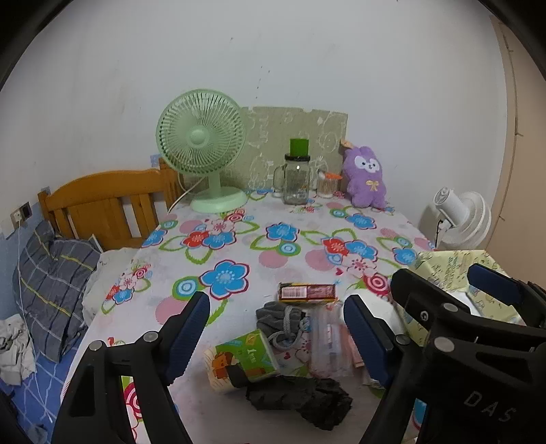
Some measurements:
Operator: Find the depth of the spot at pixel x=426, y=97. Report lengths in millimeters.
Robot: 517 mm
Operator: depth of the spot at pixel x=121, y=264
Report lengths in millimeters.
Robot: 477 mm
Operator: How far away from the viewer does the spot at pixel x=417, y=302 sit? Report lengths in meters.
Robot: 0.076 m
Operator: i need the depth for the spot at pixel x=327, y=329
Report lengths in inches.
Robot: 9.2 in
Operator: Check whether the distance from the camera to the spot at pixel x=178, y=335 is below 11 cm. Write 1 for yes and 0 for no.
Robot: 1
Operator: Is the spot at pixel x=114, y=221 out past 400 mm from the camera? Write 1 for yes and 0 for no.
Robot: 1
